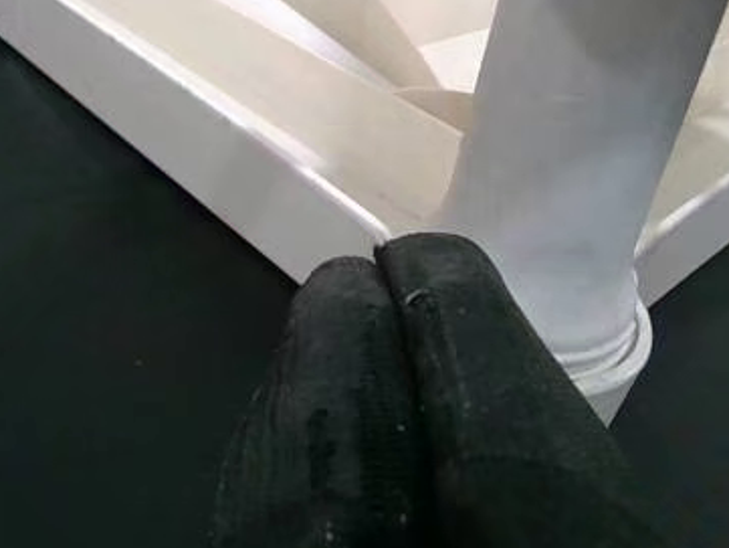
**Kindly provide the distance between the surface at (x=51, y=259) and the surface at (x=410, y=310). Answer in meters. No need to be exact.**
It comes to 0.16 m.

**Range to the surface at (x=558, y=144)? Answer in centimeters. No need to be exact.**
Depth: 14 cm.

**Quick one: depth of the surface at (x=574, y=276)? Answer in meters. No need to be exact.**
Approximately 0.15 m.

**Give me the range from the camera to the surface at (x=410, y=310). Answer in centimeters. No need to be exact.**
I'd estimate 8 cm.

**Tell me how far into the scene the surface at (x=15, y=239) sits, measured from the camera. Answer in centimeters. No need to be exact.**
22 cm, roughly.

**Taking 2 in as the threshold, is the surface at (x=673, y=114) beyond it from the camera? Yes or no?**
yes

